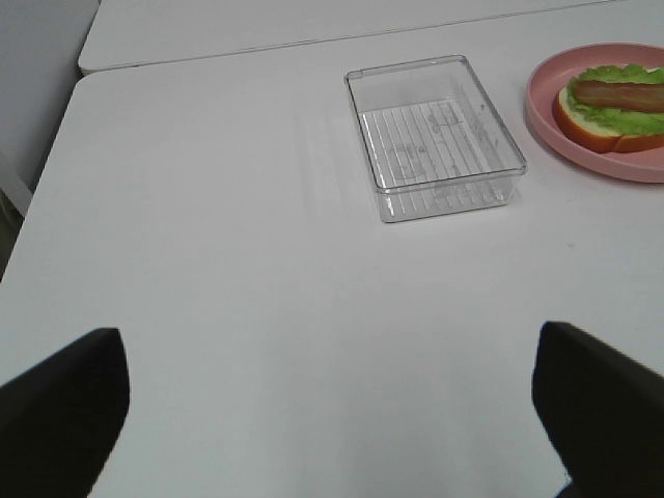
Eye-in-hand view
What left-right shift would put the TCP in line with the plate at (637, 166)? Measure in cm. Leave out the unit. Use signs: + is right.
28.1
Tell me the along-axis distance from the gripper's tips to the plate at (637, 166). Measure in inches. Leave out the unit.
13.7
